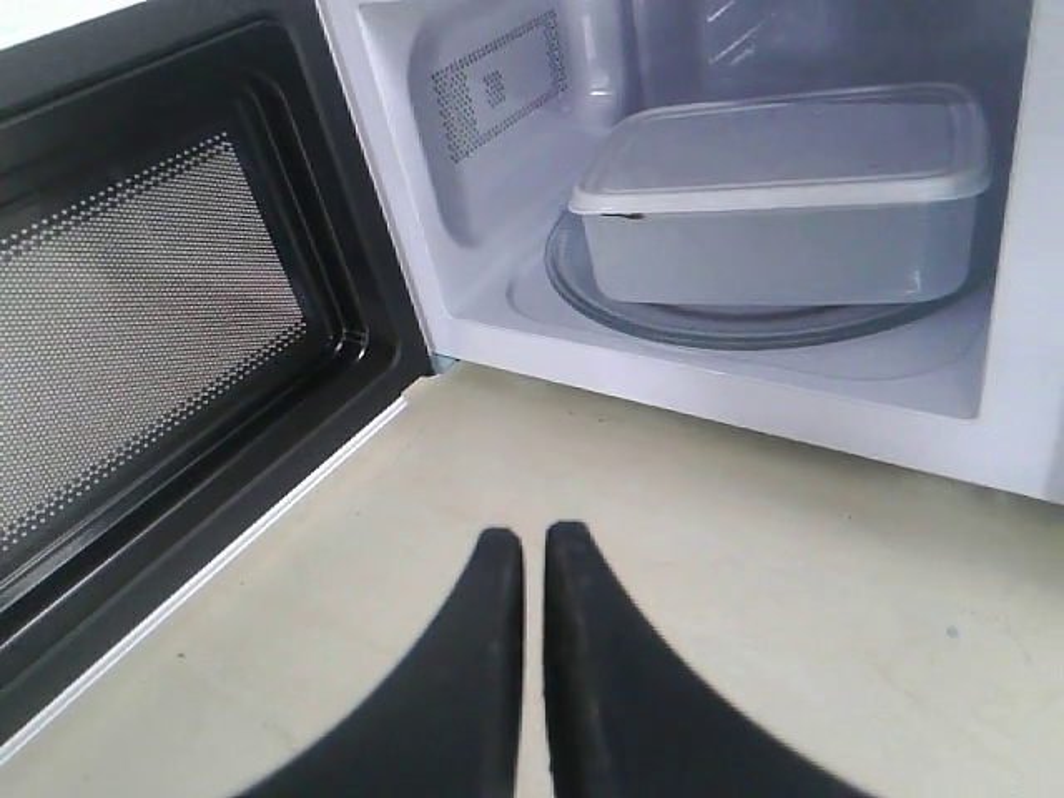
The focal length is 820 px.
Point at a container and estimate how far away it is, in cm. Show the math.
Location: (782, 190)
Endpoints: (579, 215), (984, 188)
Size in pixels = √((984 − 579)² + (215 − 188)²) = 406 px
True size ≈ 17.3 cm
Distance = focal length × true size ÷ size in pixels = 820 × 17.3 ÷ 406 = 34.9 cm
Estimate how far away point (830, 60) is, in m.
0.570
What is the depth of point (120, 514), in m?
0.380
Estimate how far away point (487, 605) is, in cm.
9.1
